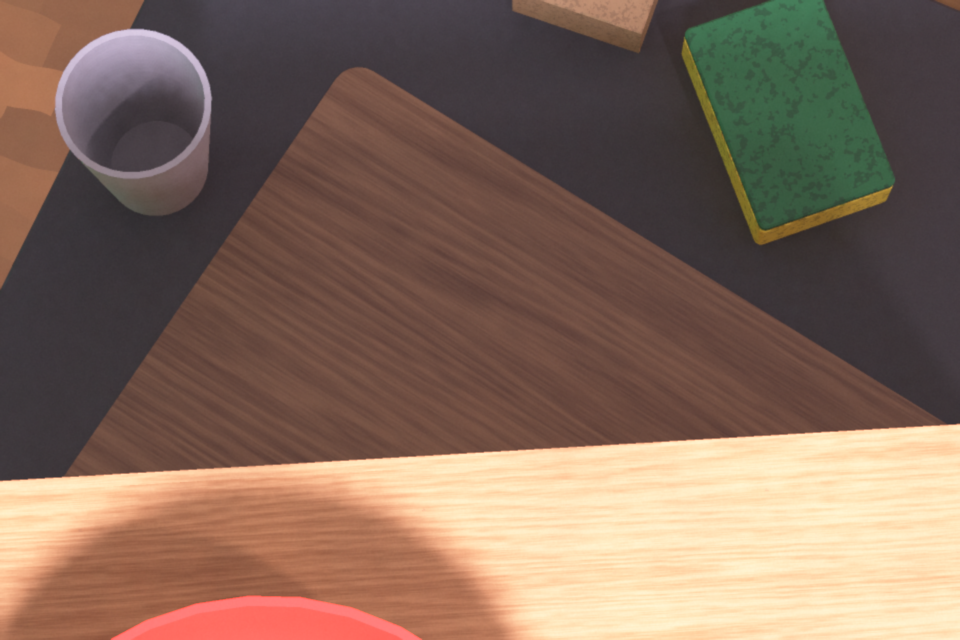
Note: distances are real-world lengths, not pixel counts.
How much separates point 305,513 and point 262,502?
0.60 inches

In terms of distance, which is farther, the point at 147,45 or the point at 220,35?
the point at 220,35

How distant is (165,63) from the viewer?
144.7 cm

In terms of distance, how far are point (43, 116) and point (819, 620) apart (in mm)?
1427

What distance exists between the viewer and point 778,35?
149.5 centimetres

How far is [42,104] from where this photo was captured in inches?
93.76

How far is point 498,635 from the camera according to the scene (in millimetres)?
1049

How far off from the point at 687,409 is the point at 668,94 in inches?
6.23

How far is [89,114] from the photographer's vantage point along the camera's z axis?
146.2cm

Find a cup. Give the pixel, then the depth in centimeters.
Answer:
(138, 118), 150.9 centimeters

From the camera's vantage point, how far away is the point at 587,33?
152.6 centimetres

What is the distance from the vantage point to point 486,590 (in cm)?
105.3

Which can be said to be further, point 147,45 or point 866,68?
point 866,68

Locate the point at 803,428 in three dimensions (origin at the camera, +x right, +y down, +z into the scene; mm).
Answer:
(155, 52, 1483)

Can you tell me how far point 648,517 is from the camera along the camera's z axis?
1.058 m

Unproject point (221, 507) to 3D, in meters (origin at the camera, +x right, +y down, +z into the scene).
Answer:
(-0.088, 0.064, 1.060)

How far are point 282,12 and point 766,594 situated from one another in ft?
1.884
